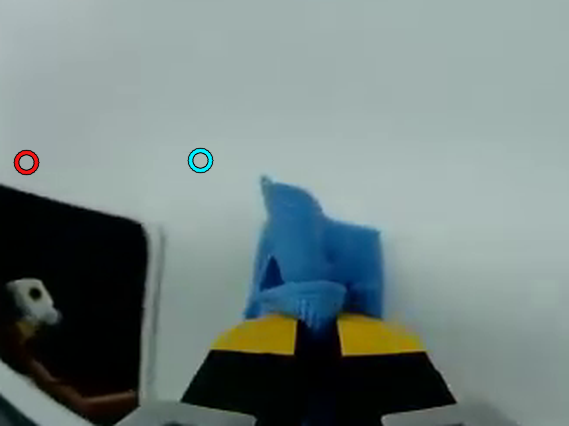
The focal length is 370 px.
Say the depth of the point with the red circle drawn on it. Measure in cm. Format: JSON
{"value_cm": 24.5}
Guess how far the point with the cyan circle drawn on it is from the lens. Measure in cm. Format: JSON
{"value_cm": 20.8}
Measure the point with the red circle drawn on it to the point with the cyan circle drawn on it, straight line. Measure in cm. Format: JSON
{"value_cm": 16.7}
